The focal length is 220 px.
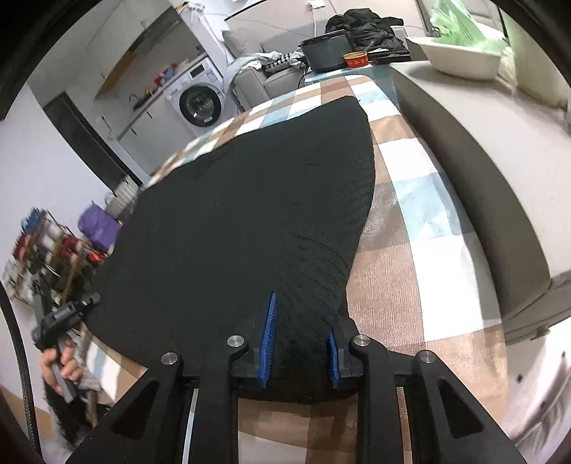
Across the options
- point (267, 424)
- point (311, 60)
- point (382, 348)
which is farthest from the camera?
point (311, 60)

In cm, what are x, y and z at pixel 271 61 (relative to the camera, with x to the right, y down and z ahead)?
(-22.6, -185.2, 158.3)

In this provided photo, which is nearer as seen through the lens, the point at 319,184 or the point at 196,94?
the point at 319,184

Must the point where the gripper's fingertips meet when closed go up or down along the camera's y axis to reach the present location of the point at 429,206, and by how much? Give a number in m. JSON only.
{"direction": "up", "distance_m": 0.067}

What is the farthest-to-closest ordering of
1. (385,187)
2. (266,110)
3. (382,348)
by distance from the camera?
(266,110), (385,187), (382,348)

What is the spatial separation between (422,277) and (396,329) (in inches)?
1.41

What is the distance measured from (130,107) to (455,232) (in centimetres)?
393.4

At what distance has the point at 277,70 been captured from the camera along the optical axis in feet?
5.308

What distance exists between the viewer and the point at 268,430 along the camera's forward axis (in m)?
0.098

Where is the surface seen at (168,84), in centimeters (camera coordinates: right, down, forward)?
(-149.7, -195.3, 175.1)

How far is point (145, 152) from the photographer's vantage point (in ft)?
8.580

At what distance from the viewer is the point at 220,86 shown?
1834 millimetres

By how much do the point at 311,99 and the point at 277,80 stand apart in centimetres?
175.5

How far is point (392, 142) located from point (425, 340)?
195 millimetres

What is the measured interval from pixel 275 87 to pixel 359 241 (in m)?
2.156

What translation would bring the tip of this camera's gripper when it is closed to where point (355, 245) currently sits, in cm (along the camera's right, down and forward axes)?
(4.0, -3.8, 1.3)

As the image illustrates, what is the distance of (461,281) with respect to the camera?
3.99 inches

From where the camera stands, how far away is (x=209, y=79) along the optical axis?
5.744 feet

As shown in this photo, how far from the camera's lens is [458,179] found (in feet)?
0.449

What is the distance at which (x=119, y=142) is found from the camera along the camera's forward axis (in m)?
2.383

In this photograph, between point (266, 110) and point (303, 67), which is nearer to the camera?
point (266, 110)

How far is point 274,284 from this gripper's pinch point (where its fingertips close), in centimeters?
2.0

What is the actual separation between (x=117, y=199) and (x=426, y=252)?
6.813ft

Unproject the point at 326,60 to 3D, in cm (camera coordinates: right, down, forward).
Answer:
(18.1, -103.2, 87.1)

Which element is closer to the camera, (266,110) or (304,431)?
(304,431)

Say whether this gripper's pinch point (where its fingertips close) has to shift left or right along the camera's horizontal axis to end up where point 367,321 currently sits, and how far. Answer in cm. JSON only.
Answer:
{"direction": "right", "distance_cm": 4.2}

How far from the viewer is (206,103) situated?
6.622 ft
